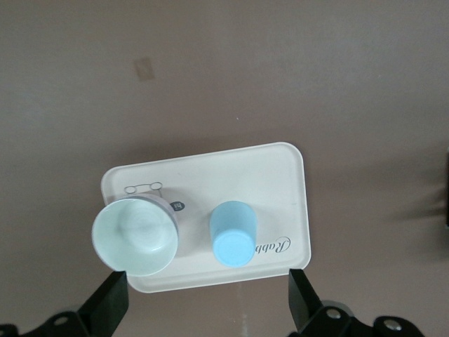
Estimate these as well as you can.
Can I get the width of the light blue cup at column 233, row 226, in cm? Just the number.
6.1

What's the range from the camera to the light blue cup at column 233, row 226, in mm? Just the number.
355

